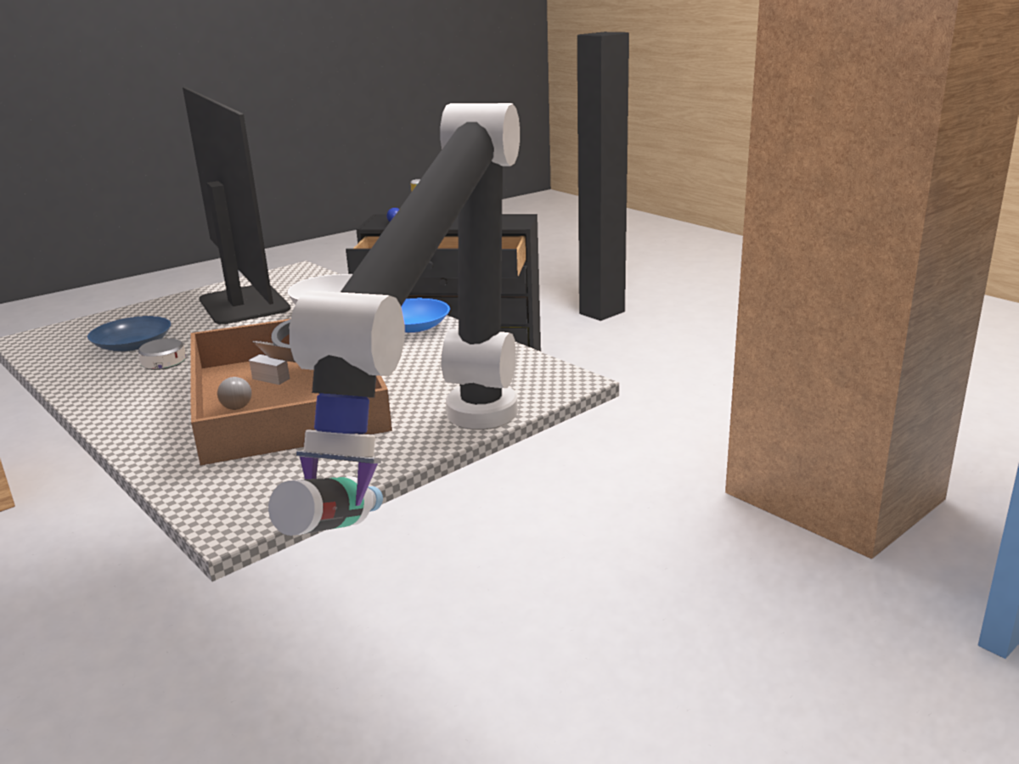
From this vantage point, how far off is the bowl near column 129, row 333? The depth is 1.90 m.
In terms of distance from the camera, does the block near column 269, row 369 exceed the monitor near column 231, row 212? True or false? False.
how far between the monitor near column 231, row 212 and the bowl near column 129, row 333 Straight line: 0.33 m.
